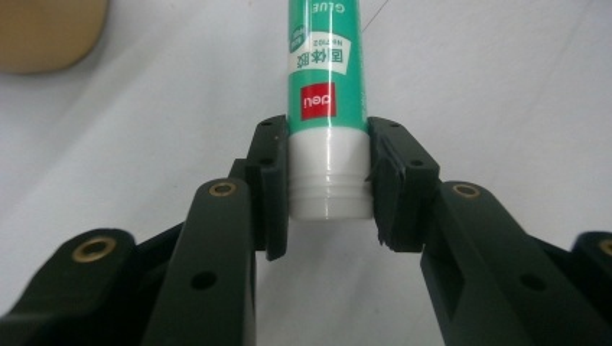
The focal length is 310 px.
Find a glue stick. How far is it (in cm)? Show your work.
Pixel: (325, 87)
Opposite edges: (289, 110), (364, 110)
Span in pixels = 364 - 289 = 75 px
Physical span: about 2.0 cm
Distance from the camera = focal length * physical span / span in pixels = 310 * 2.0 / 75 = 8.3 cm
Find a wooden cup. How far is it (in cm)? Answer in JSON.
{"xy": [51, 32], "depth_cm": 12.1}
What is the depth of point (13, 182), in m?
0.128
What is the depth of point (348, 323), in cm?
12.4
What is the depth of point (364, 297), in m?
0.126
